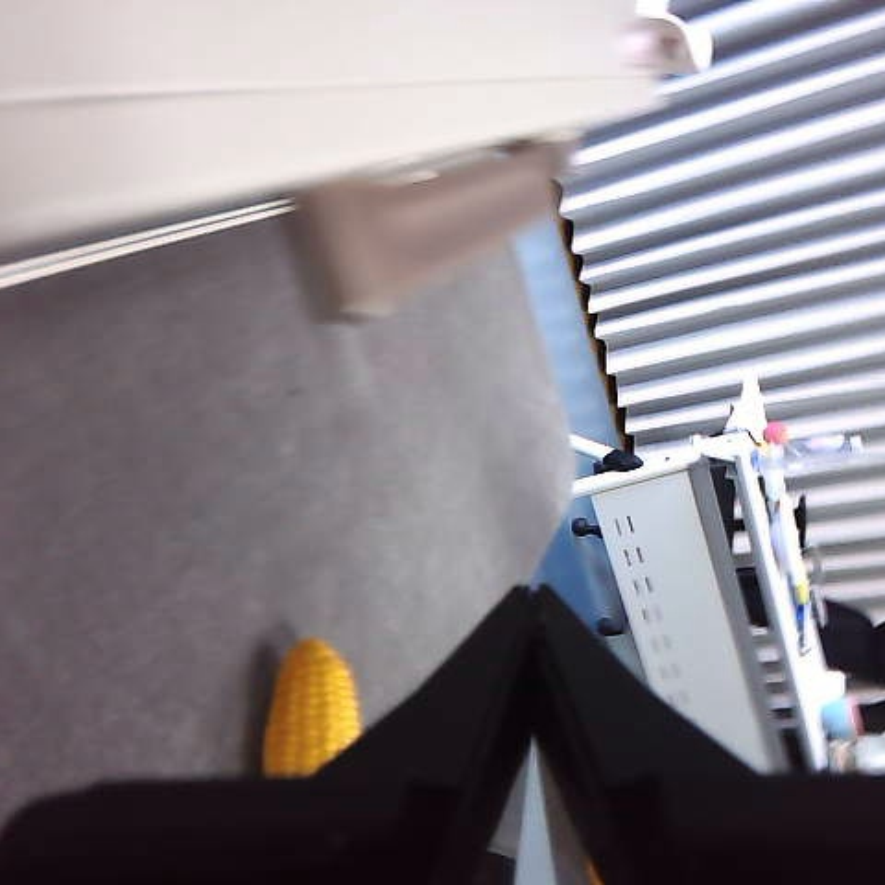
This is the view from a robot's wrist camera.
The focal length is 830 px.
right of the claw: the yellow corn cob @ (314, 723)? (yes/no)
no
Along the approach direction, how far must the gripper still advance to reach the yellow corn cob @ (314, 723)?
around 7.8 in
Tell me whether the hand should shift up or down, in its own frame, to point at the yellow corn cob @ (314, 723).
down
